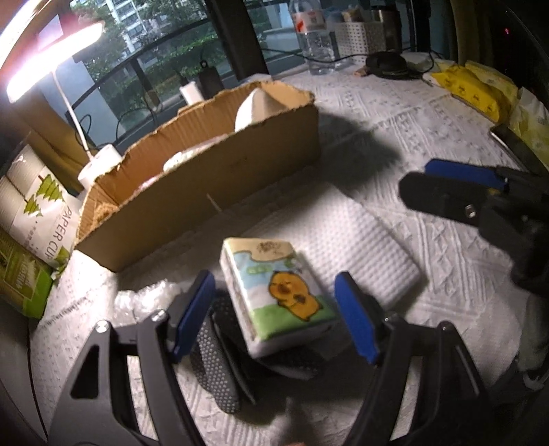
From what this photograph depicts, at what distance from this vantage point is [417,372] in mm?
79

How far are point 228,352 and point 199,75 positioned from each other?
40.3 centimetres

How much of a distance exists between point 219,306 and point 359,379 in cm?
9.5

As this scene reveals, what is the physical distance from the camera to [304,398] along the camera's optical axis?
0.09 m

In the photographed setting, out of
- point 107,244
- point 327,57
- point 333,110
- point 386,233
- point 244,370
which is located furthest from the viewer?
point 327,57

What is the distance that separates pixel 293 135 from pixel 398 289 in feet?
0.46

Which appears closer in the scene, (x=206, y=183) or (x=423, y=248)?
(x=423, y=248)

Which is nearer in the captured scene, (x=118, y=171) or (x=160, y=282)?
(x=160, y=282)

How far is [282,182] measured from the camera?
196mm

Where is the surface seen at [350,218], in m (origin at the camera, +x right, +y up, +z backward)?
(0.053, 0.002, -0.136)

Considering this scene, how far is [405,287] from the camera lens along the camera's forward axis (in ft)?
0.34

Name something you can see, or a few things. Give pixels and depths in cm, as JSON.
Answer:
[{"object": "tissue pack", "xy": [278, 292], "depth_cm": 9.5}]

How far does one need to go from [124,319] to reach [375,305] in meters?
0.16

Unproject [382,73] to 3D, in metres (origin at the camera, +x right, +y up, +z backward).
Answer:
(0.202, 0.271, -0.275)

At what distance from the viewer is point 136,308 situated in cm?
11.4

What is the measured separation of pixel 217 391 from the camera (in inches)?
3.59

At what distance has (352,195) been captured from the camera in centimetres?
16.7

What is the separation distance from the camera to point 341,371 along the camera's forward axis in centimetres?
9.5
